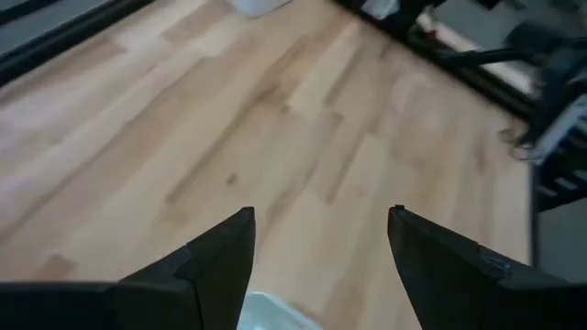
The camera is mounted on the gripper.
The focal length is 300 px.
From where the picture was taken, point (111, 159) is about 33.8 centimeters away.
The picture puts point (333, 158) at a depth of 43.7 centimeters.
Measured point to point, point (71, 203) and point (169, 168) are 10.2 centimeters apart.
